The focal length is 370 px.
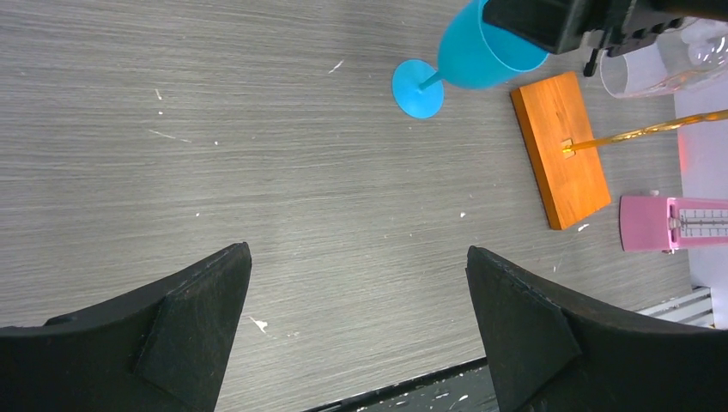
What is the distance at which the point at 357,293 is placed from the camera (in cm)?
42.1

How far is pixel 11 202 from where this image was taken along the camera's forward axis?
0.30 m

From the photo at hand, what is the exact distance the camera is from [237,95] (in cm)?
37.8

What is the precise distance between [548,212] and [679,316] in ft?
1.25

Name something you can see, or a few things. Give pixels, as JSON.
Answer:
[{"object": "blue wine glass", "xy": [481, 56]}]

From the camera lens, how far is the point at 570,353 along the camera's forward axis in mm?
75

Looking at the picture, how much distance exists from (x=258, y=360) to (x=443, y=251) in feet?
0.81

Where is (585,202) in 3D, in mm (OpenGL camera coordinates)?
(332, 6, -551)

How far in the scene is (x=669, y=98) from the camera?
687 millimetres

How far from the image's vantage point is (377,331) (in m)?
0.43

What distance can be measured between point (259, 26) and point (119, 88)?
0.15 meters

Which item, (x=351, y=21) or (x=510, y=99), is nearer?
(x=351, y=21)

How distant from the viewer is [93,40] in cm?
33.0

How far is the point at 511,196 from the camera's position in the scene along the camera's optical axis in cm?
51.9

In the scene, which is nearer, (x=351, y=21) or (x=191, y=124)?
(x=191, y=124)

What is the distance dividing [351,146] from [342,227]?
0.09 metres

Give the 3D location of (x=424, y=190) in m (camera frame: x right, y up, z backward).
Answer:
(0.075, 0.021, -0.462)

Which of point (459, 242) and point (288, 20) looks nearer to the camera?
point (288, 20)
